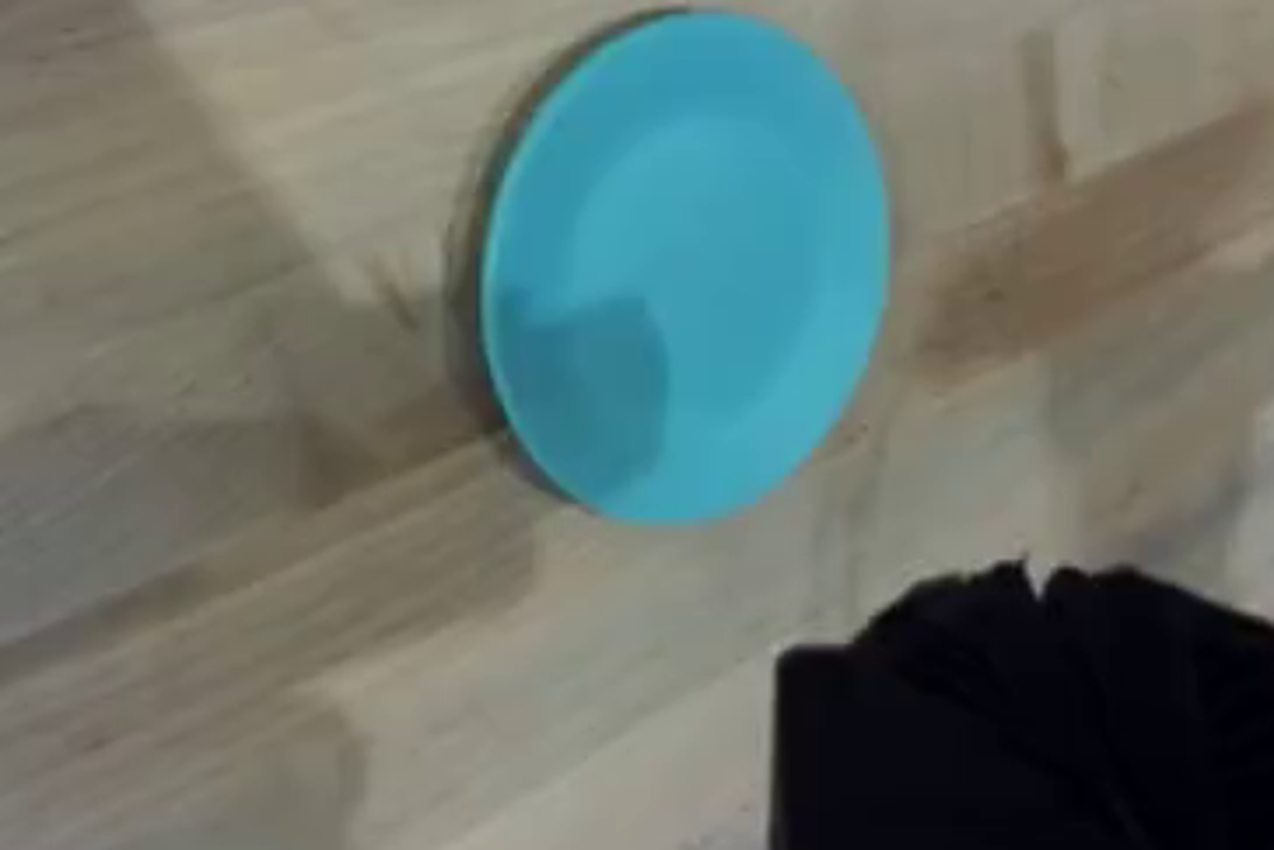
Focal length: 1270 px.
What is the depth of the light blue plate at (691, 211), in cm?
28.5
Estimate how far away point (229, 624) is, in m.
0.25
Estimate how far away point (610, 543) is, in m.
0.30
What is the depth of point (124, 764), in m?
0.24
